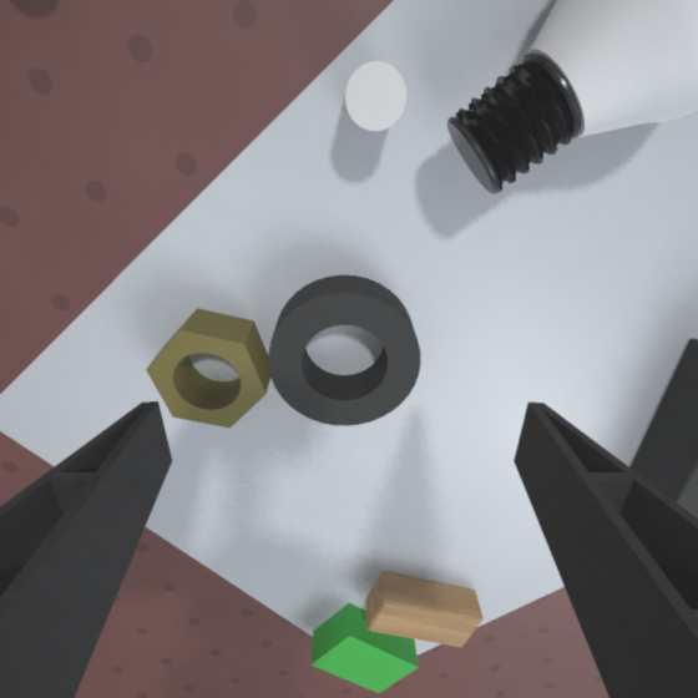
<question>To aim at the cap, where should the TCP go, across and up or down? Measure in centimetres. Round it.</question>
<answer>right by 1 centimetre; up by 7 centimetres</answer>
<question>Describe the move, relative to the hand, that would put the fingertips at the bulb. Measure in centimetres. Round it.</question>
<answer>right by 6 centimetres; up by 7 centimetres; forward by 4 centimetres</answer>
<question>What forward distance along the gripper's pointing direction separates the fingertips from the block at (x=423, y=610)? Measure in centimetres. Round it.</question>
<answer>6 centimetres</answer>
